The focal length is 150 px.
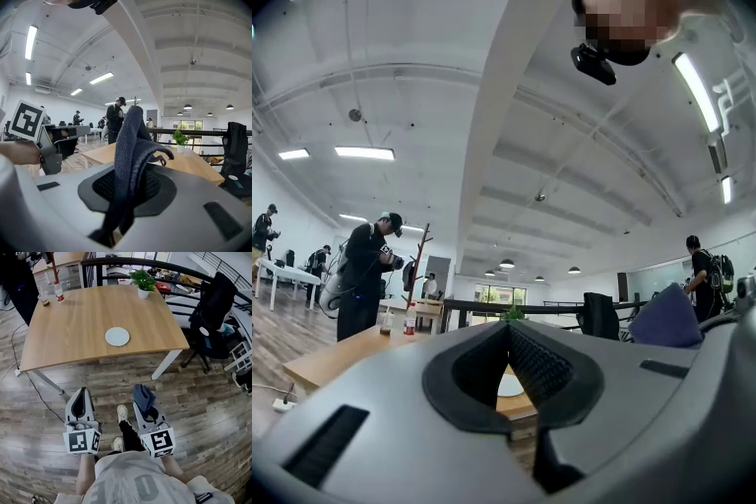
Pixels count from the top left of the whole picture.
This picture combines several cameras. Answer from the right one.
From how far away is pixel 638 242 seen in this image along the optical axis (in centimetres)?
476.9

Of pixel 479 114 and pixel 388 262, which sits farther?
pixel 388 262

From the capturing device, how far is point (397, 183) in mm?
3484

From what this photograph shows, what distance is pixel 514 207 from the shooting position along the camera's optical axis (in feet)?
14.378

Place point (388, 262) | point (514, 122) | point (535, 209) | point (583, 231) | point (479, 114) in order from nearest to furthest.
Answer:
point (479, 114), point (388, 262), point (514, 122), point (535, 209), point (583, 231)

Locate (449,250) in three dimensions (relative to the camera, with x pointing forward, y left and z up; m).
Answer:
(5.730, 2.170, 0.056)

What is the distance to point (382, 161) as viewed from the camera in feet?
8.816

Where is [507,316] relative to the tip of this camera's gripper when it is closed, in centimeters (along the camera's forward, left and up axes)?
(86.9, -1.2, -39.4)

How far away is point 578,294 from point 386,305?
6.763m

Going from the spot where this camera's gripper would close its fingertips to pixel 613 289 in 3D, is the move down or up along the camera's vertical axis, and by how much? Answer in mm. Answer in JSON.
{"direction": "down", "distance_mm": 1623}

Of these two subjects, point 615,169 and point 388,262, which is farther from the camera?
point 615,169

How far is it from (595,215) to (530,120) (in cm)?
383.1

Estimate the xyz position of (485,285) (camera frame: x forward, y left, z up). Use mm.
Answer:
(6460, 805, -1502)

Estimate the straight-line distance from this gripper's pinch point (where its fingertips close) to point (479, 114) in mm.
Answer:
1174

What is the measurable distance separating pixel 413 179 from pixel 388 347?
4.179m

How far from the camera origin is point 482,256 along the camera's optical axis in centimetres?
693.3

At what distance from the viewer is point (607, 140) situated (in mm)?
1707

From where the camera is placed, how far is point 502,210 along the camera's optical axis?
4640 mm

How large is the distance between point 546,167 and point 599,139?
3.900ft

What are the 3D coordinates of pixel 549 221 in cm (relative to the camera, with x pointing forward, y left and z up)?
(498.8, -159.2, 104.8)

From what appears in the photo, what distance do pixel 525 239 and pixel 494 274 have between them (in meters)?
2.136

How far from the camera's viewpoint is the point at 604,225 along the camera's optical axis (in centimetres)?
494.2

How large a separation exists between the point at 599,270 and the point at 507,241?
4295 millimetres

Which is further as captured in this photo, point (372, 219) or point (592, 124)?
point (372, 219)

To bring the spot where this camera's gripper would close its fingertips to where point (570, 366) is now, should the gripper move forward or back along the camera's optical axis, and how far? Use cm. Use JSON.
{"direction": "back", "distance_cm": 5.8}

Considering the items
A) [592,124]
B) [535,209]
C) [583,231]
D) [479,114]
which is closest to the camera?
[479,114]

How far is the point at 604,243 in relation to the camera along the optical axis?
5879mm
